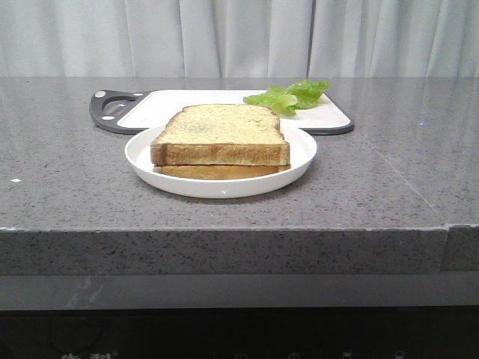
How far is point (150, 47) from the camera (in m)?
0.818
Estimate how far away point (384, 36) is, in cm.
80.4
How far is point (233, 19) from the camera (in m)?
0.794
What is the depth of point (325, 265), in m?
0.270
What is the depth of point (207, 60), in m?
0.825
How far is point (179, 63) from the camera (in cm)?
83.3
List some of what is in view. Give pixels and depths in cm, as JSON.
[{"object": "green lettuce leaf", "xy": [304, 93], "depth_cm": 54.7}, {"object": "white round plate", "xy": [138, 144], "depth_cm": 37.7}, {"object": "white grey curtain", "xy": [40, 39], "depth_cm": 81.9}]
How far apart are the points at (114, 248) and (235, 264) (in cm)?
8.8
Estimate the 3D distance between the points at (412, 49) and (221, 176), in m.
0.748
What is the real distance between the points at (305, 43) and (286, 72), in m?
0.076
